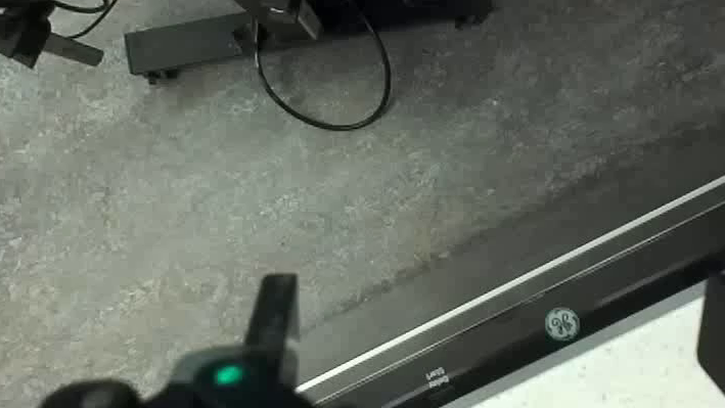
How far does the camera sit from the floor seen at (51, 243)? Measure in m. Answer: 1.33 metres.
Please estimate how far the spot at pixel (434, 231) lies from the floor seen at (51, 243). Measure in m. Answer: 0.68 metres.
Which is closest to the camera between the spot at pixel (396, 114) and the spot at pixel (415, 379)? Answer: The spot at pixel (415, 379).
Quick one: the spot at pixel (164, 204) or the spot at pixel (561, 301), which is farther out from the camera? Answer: The spot at pixel (164, 204).
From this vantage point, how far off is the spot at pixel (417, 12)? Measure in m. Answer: 1.21 metres.
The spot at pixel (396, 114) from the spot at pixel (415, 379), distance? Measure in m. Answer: 0.82 metres.
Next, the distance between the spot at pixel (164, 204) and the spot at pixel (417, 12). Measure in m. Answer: 0.55 metres.
